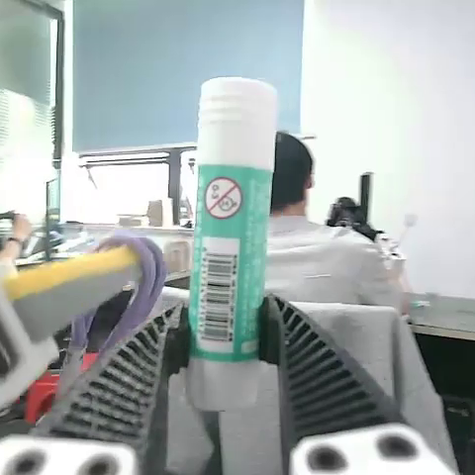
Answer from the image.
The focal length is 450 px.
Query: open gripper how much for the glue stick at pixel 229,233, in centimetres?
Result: approx. 2.1 cm
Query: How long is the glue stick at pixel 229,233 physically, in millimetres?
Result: approx. 93 mm
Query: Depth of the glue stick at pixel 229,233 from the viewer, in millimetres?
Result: approx. 125 mm
